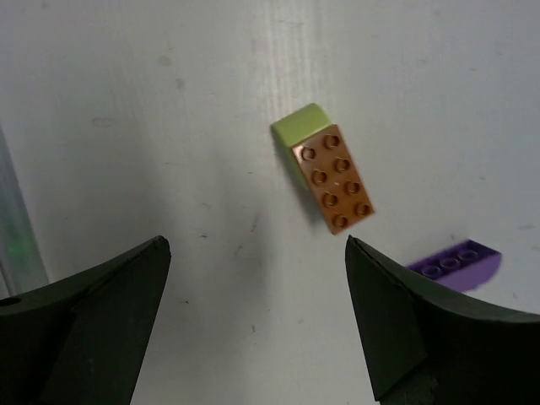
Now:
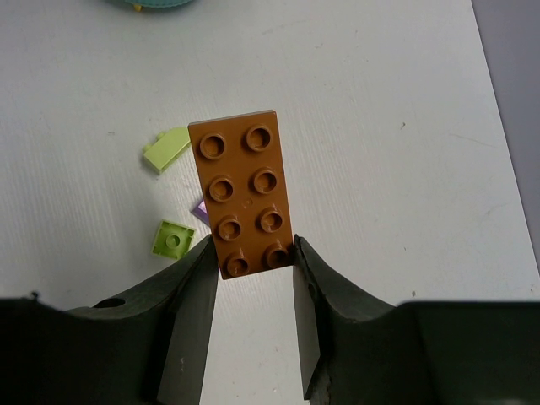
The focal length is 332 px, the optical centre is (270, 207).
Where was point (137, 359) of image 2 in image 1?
on the gripper
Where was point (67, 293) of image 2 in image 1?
out of view
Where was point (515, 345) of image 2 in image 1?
on the gripper
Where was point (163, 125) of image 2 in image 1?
out of view
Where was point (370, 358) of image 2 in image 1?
on the gripper
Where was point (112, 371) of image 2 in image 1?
on the gripper
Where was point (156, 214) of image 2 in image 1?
out of view
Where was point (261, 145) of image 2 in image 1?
moved
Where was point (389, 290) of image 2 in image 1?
out of view
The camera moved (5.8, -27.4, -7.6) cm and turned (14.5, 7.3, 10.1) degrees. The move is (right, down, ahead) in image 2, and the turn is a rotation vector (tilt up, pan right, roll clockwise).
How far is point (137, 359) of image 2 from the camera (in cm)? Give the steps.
Match in image 1: it moves with the camera, so can't triangulate
Estimated depth ≈ 5.8 cm
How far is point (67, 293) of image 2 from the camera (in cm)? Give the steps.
Match in image 1: out of view, so can't triangulate
Estimated depth ≈ 28.5 cm
